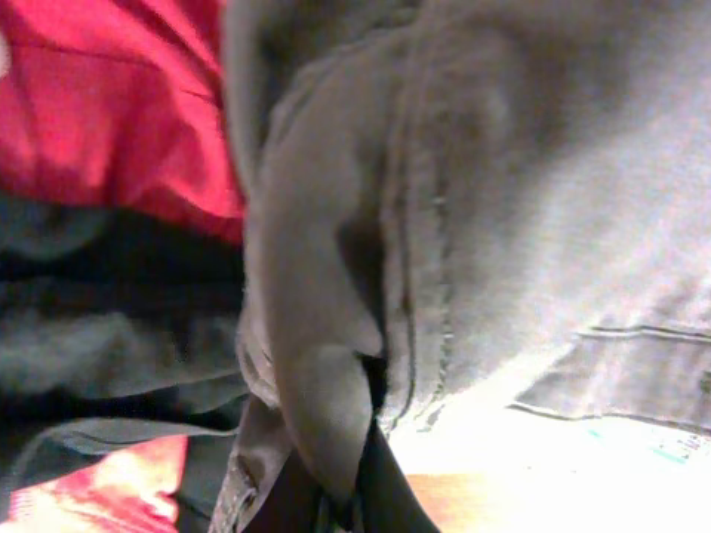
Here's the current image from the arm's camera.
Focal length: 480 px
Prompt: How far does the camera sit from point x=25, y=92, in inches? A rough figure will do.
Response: 5 in.

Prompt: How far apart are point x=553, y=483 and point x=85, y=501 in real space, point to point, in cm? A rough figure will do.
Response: 18 cm.

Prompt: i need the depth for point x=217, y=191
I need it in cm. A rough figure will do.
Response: 15 cm.

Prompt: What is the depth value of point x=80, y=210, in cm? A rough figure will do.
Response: 14 cm.

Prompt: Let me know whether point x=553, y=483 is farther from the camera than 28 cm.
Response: No.

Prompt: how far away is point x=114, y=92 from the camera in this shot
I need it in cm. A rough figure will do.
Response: 14 cm.

